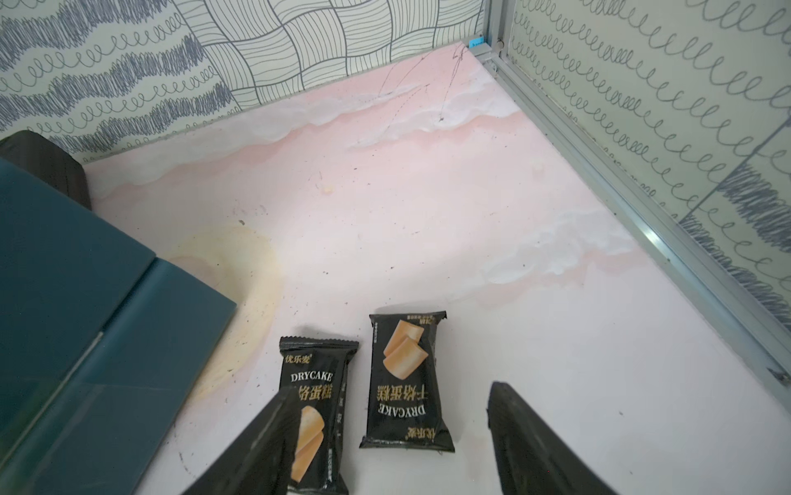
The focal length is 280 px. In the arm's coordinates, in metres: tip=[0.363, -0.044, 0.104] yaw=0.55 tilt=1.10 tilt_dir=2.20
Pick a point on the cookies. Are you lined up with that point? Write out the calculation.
Cookies: pixel (404, 382)
Going straight down, the gripper lands at: (412, 424)
Error right in the image ≈ -0.004 m
Error up in the image ≈ 0.020 m
Image right, in the arm's axes = (cos(yaw), sin(yaw)) = (cos(0.55), sin(0.55)) = (0.853, 0.523)
Image up, in the arm's axes = (-sin(yaw), cos(yaw)) = (-0.523, 0.853)
Move = error right × image right + error up × image up = -0.004 × (0.853, 0.523) + 0.020 × (-0.523, 0.853) = (-0.014, 0.015) m
Target = tip + move = (0.363, -0.044) + (-0.014, 0.015) = (0.349, -0.029) m
Distance to move = √((-0.014)² + 0.015²) = 0.021 m
Lined up (within 0.02 m)? 0.021 ≥ 0.02, so no
